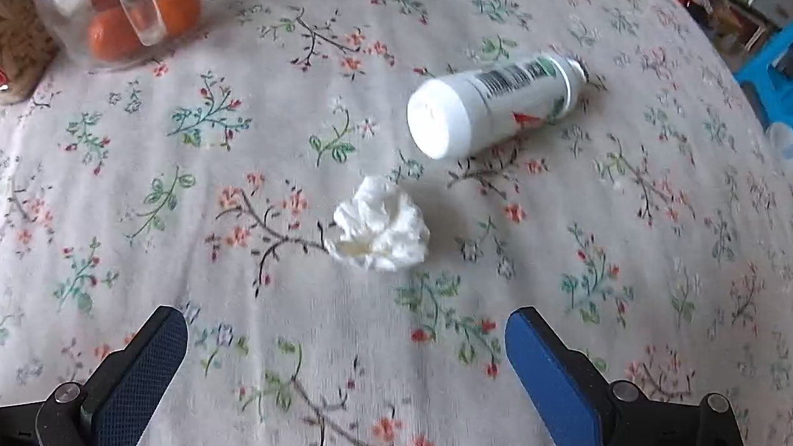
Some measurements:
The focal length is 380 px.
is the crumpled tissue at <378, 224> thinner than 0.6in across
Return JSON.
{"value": false}
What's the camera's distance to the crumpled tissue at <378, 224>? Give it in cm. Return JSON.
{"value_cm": 13.7}
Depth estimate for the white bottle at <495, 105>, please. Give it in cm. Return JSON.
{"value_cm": 14.3}
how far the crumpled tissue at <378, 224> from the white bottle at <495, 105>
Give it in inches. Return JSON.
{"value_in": 2.7}
